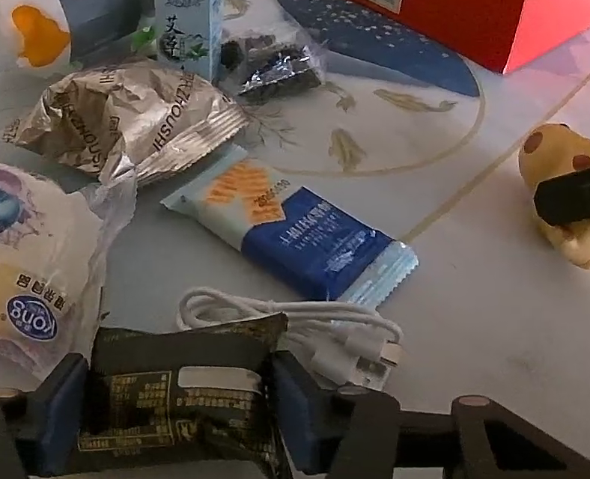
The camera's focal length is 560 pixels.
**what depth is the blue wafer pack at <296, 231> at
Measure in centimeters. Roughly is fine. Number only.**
21

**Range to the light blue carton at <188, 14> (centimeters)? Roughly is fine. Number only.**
26

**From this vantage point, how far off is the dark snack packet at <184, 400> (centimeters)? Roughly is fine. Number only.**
13

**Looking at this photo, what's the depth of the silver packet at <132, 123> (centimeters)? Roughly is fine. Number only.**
21

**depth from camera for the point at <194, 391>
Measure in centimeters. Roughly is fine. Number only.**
13

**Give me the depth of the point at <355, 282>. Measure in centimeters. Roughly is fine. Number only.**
20

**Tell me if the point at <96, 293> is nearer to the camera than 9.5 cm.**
no

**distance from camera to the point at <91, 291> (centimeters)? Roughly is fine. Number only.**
17

